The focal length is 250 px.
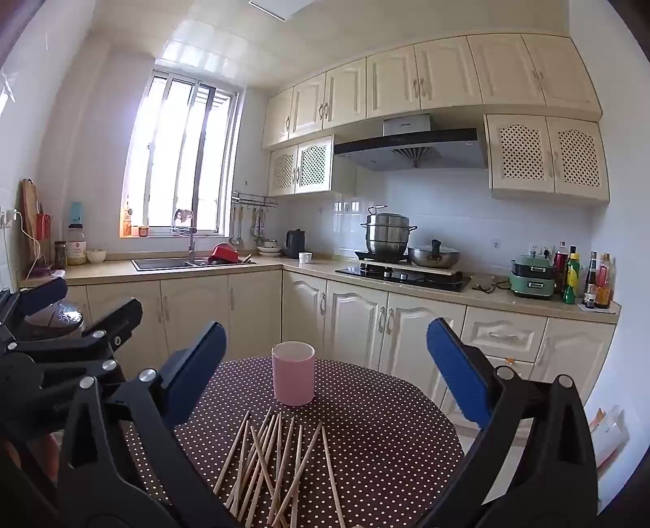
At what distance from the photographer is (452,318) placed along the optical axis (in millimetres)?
866

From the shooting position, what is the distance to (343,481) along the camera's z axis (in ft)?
0.704

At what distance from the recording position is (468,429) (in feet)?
2.642

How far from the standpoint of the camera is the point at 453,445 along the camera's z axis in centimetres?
25.4
